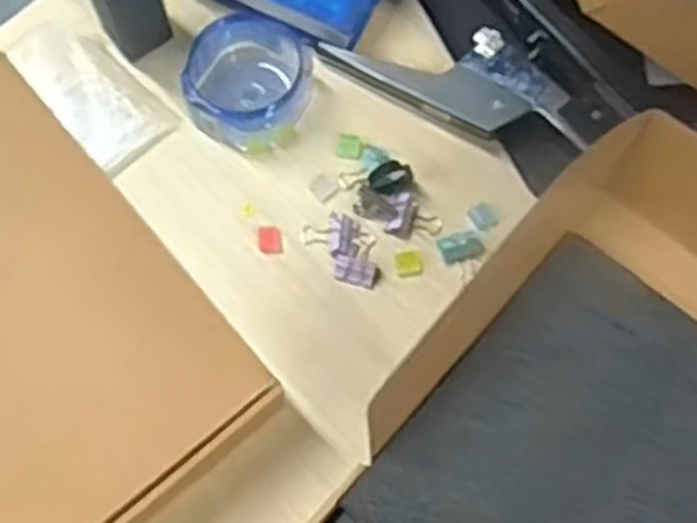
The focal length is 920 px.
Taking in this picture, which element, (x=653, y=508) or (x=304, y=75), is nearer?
(x=653, y=508)

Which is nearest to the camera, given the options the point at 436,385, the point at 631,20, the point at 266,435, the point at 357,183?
the point at 631,20

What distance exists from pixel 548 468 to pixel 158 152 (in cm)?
42.2

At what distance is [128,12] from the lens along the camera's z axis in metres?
0.75

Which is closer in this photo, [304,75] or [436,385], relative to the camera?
[436,385]

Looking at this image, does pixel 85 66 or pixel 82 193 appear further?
pixel 85 66

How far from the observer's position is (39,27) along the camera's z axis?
823mm

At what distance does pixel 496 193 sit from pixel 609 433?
0.24 metres

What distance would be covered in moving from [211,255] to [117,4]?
218 mm

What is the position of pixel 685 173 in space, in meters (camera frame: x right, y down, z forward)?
(0.214, -0.056, 0.600)

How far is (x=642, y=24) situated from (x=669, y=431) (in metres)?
0.26

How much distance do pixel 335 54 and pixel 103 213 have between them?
252mm

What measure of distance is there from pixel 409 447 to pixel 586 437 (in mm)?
115

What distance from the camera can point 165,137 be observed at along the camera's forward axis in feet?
2.64

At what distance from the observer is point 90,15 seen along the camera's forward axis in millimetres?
846

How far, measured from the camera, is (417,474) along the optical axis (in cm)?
62.0

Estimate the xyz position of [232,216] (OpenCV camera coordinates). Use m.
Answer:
(-0.099, -0.039, 0.781)

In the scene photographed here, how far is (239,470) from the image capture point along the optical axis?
0.71m

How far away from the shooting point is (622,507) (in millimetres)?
602

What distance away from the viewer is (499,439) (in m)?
0.62

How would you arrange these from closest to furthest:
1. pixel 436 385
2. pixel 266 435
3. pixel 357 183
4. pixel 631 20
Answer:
pixel 631 20 < pixel 436 385 < pixel 266 435 < pixel 357 183

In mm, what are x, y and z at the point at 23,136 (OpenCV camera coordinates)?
(-256, -99, 709)

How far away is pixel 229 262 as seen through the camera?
0.76m
